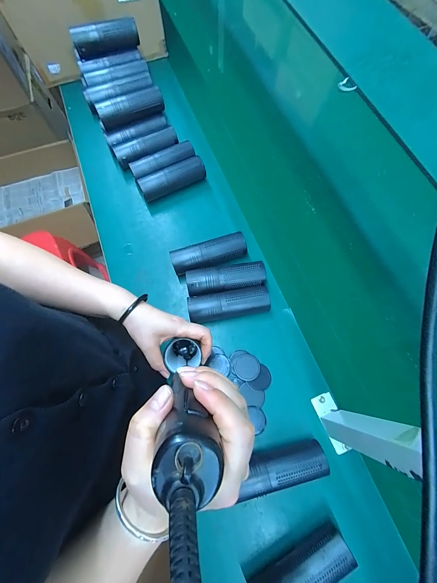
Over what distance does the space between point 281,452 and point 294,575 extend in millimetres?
148

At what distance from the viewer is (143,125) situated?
66.4 centimetres

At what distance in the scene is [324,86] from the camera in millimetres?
1749

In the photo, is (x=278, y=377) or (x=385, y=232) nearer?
(x=278, y=377)

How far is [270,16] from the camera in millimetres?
1604

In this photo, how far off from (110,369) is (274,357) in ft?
1.107

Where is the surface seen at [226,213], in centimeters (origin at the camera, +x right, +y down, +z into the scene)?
(2.1, -19.7, 64.6)

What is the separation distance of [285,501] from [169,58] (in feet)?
4.017

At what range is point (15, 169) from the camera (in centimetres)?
118.9

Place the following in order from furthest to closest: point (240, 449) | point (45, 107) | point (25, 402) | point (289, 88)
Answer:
point (289, 88) → point (45, 107) → point (25, 402) → point (240, 449)

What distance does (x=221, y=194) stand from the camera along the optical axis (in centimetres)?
67.0

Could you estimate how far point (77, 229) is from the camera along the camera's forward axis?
1.078m

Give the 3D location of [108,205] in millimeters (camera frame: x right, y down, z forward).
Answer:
(-276, -215, 639)

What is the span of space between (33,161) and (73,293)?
123.8 cm

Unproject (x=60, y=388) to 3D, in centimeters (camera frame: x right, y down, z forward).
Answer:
(-12.1, 7.4, 19.6)

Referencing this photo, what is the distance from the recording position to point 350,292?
0.589 metres

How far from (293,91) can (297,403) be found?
2.362 m

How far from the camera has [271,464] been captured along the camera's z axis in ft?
1.354

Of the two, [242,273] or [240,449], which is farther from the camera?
[242,273]

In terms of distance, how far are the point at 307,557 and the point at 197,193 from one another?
2.392ft

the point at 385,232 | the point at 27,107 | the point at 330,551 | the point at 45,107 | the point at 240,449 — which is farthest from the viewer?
the point at 45,107

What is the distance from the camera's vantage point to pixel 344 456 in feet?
1.488

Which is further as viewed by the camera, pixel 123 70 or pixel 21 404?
pixel 123 70
